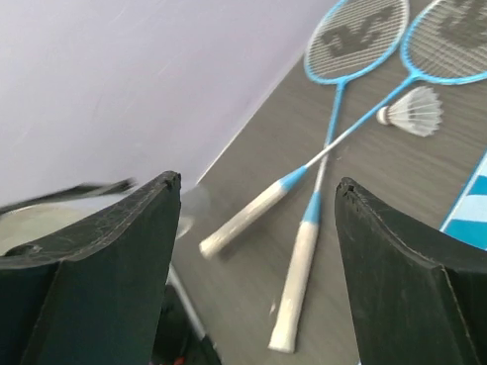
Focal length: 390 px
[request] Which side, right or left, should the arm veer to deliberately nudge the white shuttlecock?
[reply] right
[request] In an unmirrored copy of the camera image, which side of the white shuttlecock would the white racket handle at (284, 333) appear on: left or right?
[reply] left
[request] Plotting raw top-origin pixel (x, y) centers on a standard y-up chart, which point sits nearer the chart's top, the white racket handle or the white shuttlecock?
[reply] the white racket handle
